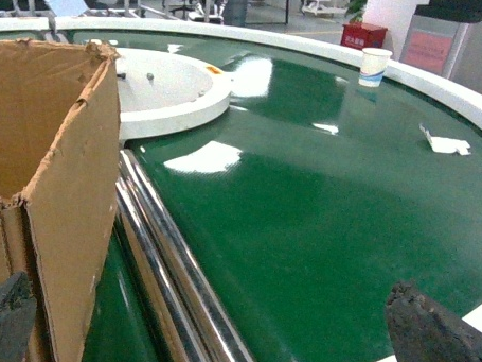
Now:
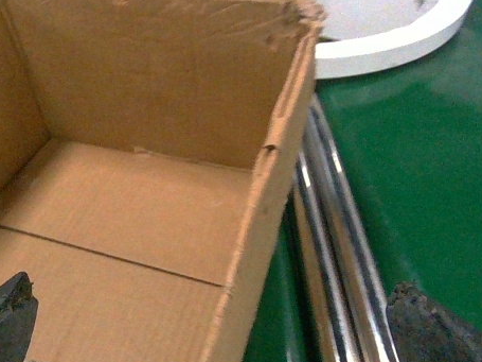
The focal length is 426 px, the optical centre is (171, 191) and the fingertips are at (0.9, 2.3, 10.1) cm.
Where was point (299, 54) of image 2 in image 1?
[101, 68]
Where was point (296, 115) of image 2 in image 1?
[102, 91]
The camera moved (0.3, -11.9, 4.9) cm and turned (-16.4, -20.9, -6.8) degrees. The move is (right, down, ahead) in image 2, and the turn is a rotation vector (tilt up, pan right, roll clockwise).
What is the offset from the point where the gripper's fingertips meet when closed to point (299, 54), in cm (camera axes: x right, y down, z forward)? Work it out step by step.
In image 1: (101, 68)
Lens distortion: small
Without the rotation = (101, 68) rotated by (16.4, 20.9, 6.8) degrees = (286, -83)
Parallax in y = -83 − 54 = -137 px
Pixels from centre = -83 − 191 = -274 px
Depth = (focal length × move down − pixels from centre × move ahead) ÷ parallax = (426 × (-11.9) − (-274) × 4.9) ÷ (-137) = (-5069.4 − (-1342.6)) ÷ (-137) = -3726.8 ÷ (-137) = 27.2 cm
Right of the camera = (x − centre x) × depth ÷ focal length = (299 − 171) × 27.2 ÷ 426 = 8.2 cm
Down from the camera = (y − centre y) × depth ÷ focal length = (54 − 191) × 27.2 ÷ 426 = -8.7 cm
From the fingertips = (right, down, depth) − fingertips = (8.2, -8.7, 27.2) − (0.9, 2.3, 10.1) = (7.3, -11.0, 17.1) cm
Would closing now pinch that exact spot? no
